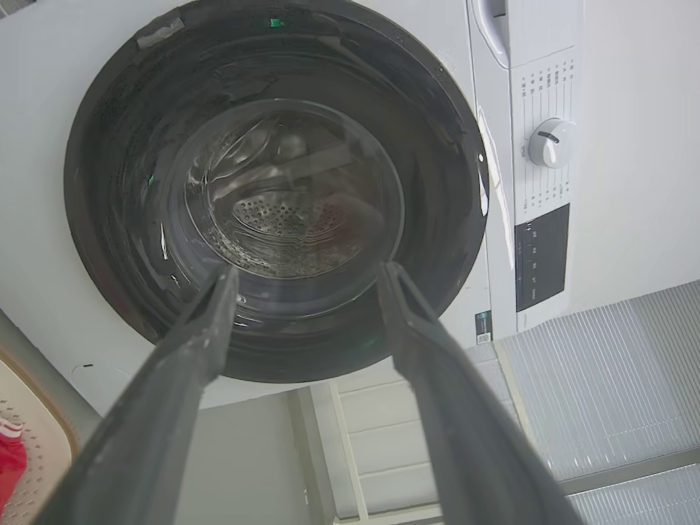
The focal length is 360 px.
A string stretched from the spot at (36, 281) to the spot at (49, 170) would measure 17.7 cm.
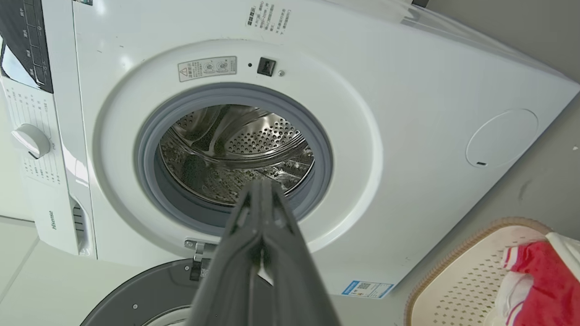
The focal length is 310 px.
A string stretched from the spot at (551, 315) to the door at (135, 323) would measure 61.6 cm.
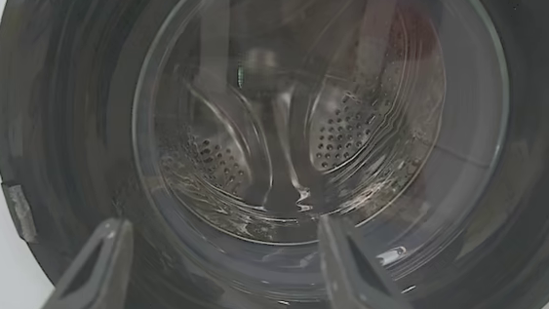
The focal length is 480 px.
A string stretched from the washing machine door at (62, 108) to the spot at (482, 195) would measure 34.8 cm.
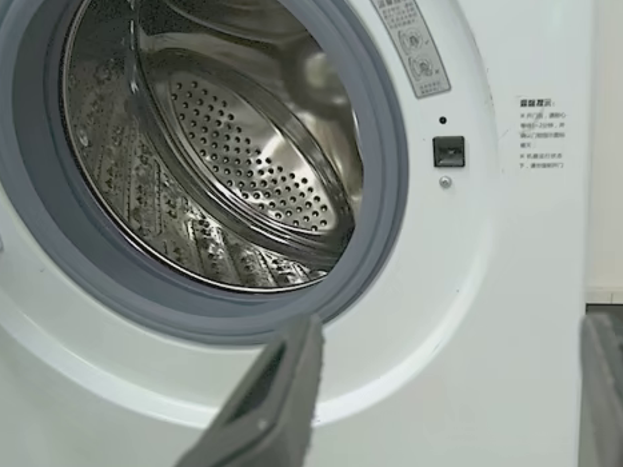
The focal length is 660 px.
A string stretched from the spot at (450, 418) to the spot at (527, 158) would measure 23.3 cm.
